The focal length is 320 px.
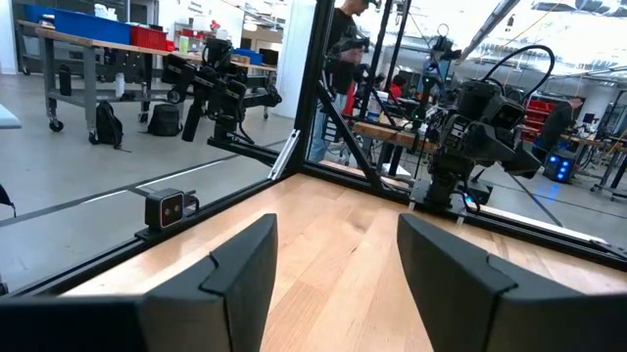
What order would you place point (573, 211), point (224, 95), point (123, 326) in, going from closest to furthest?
point (123, 326) → point (224, 95) → point (573, 211)

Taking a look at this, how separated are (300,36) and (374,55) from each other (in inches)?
137.13

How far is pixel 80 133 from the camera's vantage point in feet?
11.14

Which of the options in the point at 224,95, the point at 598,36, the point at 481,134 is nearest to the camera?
the point at 481,134

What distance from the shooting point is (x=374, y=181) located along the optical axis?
2.495ft

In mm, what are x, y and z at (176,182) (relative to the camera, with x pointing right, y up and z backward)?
(-1133, -74, -2664)

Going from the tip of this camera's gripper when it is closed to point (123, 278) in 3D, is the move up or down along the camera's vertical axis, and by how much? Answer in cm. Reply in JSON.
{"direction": "down", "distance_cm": 9.7}

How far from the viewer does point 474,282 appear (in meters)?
0.07

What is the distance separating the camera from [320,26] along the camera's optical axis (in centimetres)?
73.9

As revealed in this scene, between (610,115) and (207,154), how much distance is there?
19.276 ft

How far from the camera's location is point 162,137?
12.454 feet

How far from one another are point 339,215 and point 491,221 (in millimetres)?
352

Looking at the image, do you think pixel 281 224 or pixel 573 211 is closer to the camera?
pixel 281 224

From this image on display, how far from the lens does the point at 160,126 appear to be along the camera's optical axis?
145.42 inches

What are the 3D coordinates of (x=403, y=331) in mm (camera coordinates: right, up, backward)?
(101, -176, -351)

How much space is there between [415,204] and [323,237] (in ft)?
0.97

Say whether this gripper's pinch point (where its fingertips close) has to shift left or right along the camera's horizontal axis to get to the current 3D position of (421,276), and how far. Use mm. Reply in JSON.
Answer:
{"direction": "right", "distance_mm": 20}

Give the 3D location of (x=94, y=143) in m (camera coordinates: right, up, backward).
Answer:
(-2.188, 0.304, -3.183)

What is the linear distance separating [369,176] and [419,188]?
0.13 m

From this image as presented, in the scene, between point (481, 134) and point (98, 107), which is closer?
point (481, 134)

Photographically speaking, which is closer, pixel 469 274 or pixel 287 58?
pixel 469 274

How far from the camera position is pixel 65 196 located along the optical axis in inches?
83.27

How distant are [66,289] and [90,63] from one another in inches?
135.41

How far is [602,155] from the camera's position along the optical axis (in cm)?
519.0

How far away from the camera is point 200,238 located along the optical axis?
45.1cm

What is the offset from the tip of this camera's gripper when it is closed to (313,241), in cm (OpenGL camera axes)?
(-0.8, -8.9, -39.7)

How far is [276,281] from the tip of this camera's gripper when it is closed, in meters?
0.31
